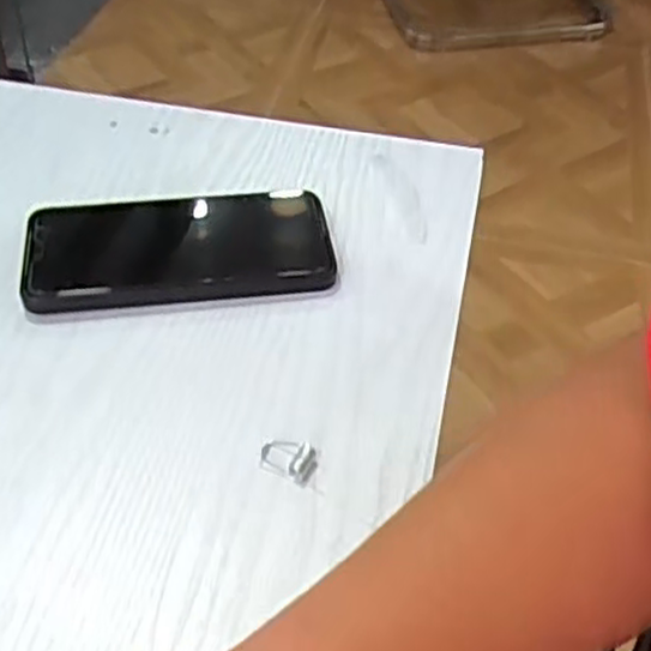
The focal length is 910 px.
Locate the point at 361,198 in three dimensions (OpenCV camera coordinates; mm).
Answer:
(21, -73, 519)

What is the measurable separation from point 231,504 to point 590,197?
132.8cm

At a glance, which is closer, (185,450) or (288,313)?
(185,450)

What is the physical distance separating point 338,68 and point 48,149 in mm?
1651

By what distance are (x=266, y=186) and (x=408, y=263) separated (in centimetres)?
11.5

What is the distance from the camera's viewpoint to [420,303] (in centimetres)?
45.8

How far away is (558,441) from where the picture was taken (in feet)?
1.011

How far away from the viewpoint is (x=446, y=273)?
0.469 meters

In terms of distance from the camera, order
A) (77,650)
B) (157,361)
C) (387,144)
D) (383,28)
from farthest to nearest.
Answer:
(383,28), (387,144), (157,361), (77,650)

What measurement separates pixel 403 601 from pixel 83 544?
14.4 centimetres

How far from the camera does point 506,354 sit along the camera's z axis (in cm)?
133.8

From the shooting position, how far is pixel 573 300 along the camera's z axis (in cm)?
145.3

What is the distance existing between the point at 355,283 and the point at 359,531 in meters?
0.144

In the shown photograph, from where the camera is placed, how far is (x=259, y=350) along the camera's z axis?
1.444 ft

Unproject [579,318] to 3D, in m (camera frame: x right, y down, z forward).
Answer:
(0.398, -0.012, 1.435)

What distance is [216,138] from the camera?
0.576 meters

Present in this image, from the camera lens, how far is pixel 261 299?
1.511ft

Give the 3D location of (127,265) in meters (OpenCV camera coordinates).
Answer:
(-0.103, -0.031, 0.470)

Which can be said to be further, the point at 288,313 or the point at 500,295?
the point at 500,295

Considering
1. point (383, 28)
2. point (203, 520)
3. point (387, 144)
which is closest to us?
point (203, 520)

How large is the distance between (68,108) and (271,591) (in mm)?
370

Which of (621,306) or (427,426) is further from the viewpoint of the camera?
(621,306)

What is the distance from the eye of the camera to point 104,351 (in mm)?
436
